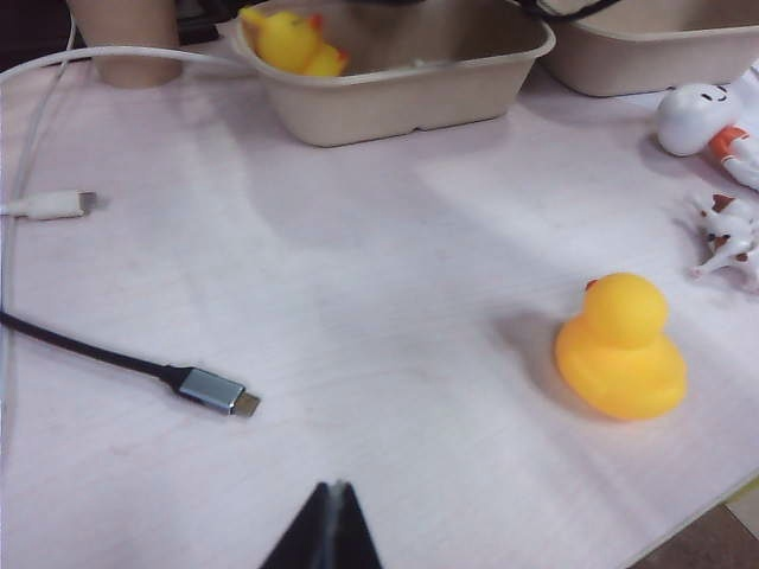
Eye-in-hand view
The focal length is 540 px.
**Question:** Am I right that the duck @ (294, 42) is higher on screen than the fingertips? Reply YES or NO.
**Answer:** YES.

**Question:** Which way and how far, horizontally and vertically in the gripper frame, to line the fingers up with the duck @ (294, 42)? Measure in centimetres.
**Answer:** The gripper should go 4.8 centimetres to the left and 5.2 centimetres up.

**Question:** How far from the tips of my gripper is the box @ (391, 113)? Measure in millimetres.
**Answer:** About 250 millimetres from the box @ (391, 113).

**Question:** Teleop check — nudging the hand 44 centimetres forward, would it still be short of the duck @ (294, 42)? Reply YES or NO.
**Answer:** NO

